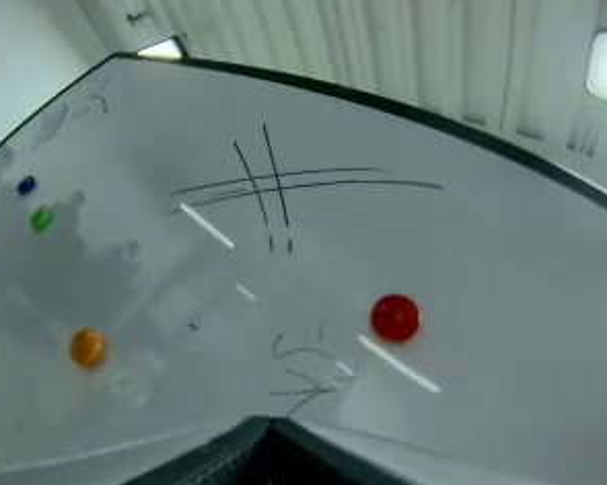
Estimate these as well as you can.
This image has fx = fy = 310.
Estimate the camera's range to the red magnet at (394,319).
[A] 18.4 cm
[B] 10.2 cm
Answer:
[A]
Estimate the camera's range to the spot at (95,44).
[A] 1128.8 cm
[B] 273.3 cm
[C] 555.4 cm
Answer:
[B]
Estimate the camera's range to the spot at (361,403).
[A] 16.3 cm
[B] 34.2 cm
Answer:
[A]
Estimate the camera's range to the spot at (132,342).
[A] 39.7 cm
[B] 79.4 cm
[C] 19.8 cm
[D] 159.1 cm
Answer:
[C]
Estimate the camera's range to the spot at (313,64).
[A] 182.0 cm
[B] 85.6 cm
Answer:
[A]
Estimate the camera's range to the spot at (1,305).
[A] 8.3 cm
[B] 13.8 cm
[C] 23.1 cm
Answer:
[C]
